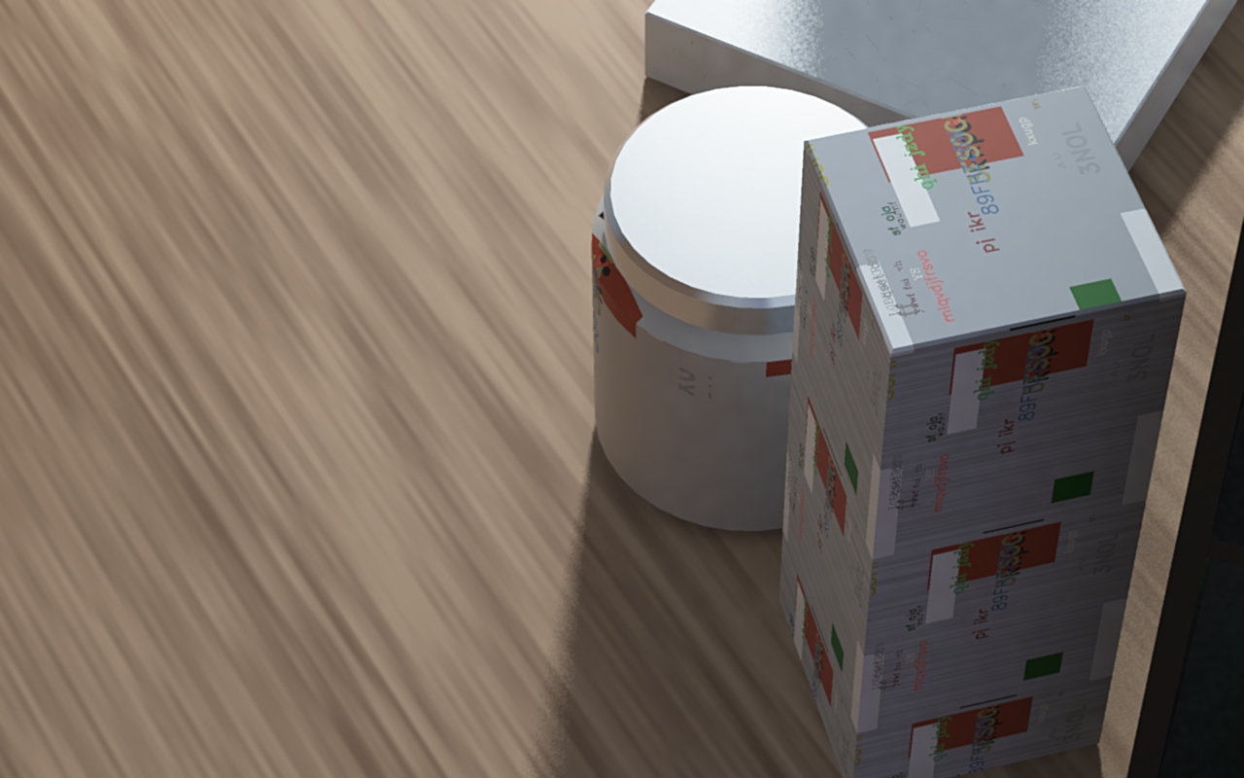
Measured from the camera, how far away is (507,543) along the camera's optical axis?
3.097 ft

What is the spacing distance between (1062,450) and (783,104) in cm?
16.8

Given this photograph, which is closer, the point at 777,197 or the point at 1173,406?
the point at 777,197

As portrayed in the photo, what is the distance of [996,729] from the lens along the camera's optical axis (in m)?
0.88

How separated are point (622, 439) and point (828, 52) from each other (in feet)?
0.54

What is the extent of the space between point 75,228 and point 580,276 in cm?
16.0

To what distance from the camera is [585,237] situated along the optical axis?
3.342 feet

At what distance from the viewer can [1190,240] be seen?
101.6cm

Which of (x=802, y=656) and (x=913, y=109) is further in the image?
(x=913, y=109)

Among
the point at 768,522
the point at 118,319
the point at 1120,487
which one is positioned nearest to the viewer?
the point at 1120,487

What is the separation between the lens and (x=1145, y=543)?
0.94 m

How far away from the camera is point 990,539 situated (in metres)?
0.81

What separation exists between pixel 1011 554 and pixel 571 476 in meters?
0.18

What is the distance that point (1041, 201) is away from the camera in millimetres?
770

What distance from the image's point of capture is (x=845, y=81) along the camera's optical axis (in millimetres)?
1020

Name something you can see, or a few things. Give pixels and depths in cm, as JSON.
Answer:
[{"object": "box", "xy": [970, 431], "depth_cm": 77.2}]

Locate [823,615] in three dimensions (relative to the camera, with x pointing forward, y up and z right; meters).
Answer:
(0.873, -0.060, 0.054)

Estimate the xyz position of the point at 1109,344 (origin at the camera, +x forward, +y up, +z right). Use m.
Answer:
(0.760, 0.010, 0.113)
